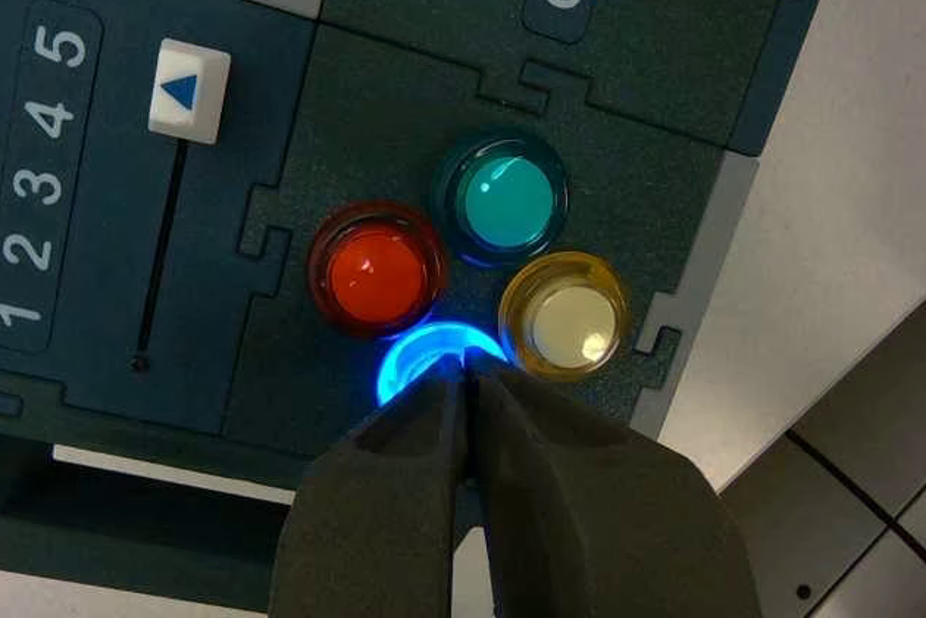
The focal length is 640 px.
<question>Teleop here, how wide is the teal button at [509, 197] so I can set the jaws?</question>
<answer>0.020 m wide.</answer>
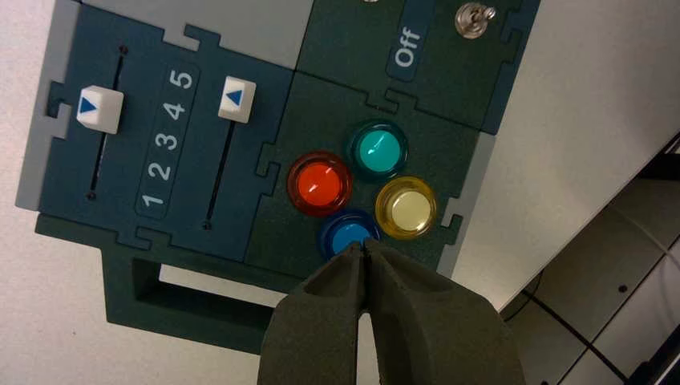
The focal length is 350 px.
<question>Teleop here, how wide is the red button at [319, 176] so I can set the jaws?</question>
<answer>0.032 m wide.</answer>
